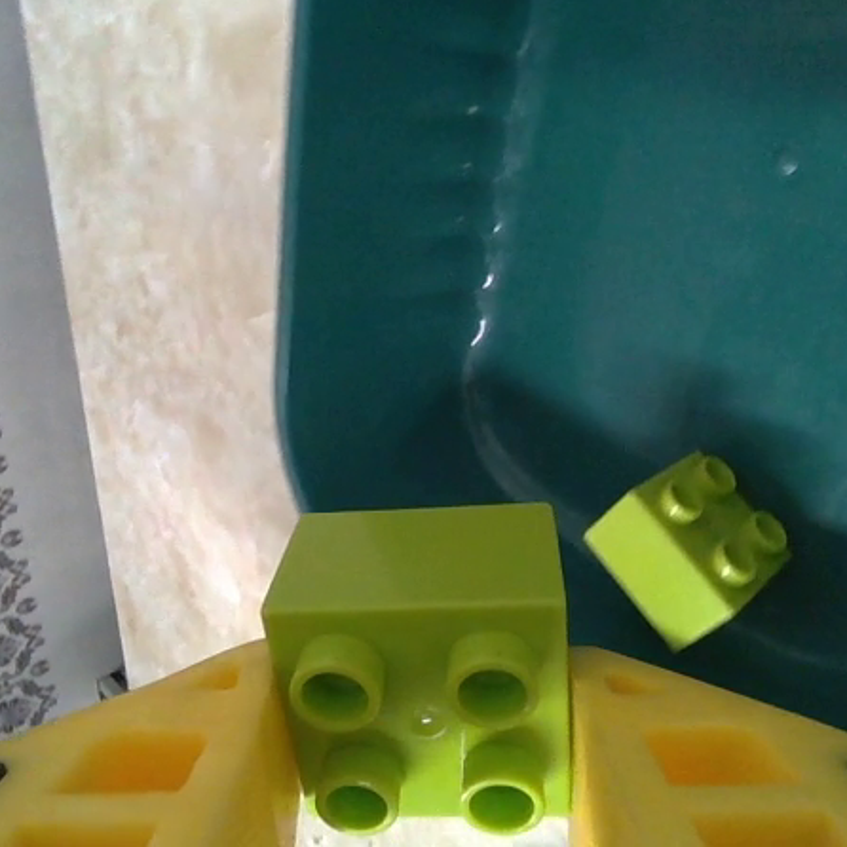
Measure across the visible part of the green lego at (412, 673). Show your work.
Actual size ≈ 3.1 cm
Opposite edges: (277, 680), (567, 666)
Size in the image = √((567 - 277)² + (680 - 666)²) = 290 px
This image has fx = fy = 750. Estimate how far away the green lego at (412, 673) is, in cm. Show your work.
Distance from the camera = focal length × actual size / size in the image = 750 × 3.1 / 290 = 8.0 cm
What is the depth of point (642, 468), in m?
0.196
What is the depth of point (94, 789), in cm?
6.6
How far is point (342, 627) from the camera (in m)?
0.081
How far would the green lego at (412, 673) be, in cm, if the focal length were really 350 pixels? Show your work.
Distance from the camera = focal length × actual size / size in the image = 350 × 3.1 / 290 = 3.7 cm
